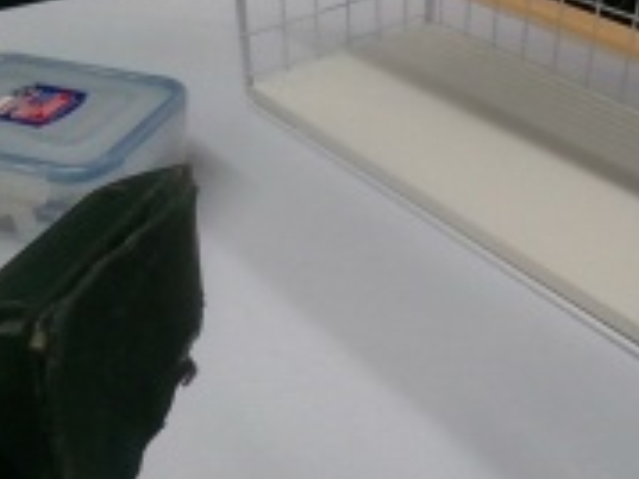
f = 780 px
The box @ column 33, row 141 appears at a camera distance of 13.9 inches.
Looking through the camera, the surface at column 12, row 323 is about 2.7 inches away.
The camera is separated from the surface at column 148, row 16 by 23.4 inches.
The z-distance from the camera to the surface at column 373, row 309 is 13.1 inches.
